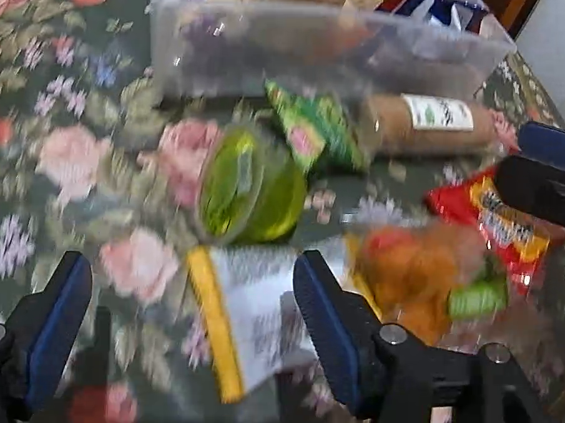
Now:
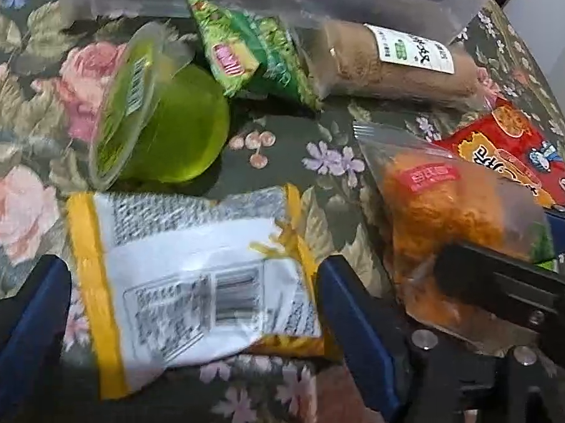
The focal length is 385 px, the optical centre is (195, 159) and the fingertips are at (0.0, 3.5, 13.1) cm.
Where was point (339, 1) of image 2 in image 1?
[377, 71]
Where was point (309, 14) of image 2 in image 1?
[356, 88]
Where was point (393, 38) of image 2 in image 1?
[423, 105]
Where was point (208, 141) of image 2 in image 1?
[292, 206]
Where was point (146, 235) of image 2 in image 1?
[256, 280]
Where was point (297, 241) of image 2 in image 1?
[359, 277]
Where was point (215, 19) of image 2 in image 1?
[289, 105]
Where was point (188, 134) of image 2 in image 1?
[280, 203]
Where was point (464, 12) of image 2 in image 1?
[481, 71]
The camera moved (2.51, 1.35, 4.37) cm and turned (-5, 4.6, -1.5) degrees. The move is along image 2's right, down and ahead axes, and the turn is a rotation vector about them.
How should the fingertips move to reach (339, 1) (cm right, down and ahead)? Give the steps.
In image 1: (377, 71)
Lens distortion: too large to triangulate
Estimated depth: about 18.3 cm
Right of the camera: about 7.7 cm
Down from the camera: about -8.4 cm
Offset = (right, down, depth) - fingertips = (7.7, -8.4, 18.3) - (0.0, 3.5, 13.1) = (7.7, -11.9, 5.2) cm
If I closed now, would that point be between the fingertips? no
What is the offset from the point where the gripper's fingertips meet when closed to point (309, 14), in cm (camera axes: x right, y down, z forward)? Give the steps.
In image 1: (356, 88)
Lens distortion: too large to triangulate
Estimated depth: about 19.3 cm
Right of the camera: about 6.3 cm
Down from the camera: about -7.9 cm
Offset = (right, down, depth) - fingertips = (6.3, -7.9, 19.3) - (0.0, 3.5, 13.1) = (6.3, -11.4, 6.2) cm
If I closed now, would that point be between the fingertips? no
